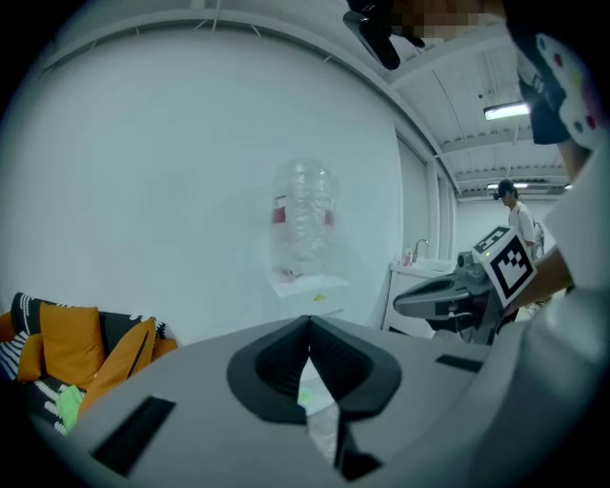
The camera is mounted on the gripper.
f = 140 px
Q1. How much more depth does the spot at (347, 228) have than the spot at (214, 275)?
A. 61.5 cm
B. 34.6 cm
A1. B

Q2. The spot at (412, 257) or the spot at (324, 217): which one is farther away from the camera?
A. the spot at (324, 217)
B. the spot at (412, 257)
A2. B

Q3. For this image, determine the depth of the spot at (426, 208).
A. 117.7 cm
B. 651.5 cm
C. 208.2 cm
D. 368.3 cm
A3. C

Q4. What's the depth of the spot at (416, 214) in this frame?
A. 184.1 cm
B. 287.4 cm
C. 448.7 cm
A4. A

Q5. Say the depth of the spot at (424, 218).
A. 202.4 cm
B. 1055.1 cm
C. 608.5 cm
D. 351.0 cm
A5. A

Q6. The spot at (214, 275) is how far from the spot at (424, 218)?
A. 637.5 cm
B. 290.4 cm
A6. B

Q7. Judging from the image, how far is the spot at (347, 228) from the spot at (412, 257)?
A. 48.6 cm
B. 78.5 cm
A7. B

